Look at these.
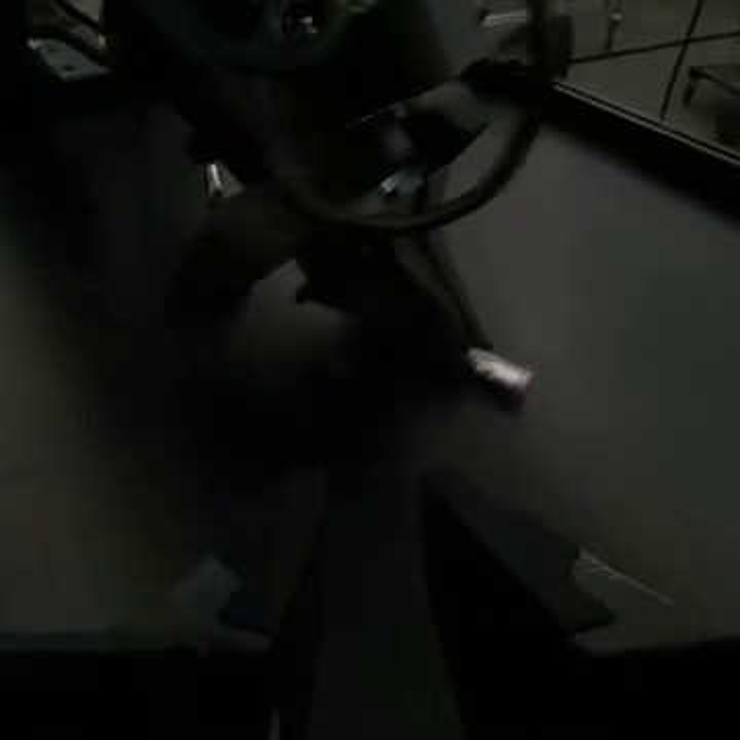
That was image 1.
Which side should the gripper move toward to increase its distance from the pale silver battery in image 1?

Left.

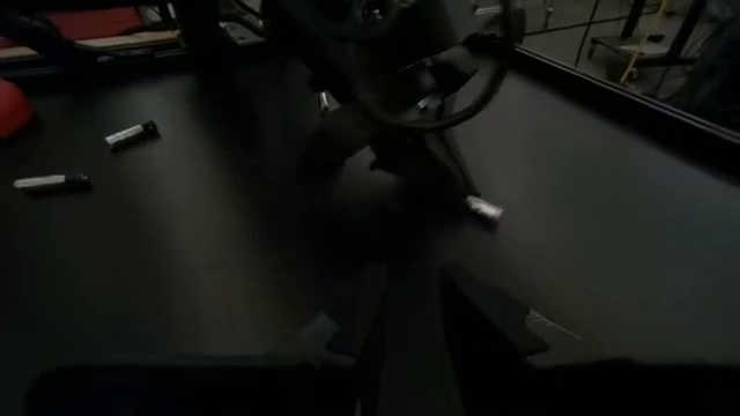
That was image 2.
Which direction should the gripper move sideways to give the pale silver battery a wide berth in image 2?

Left.

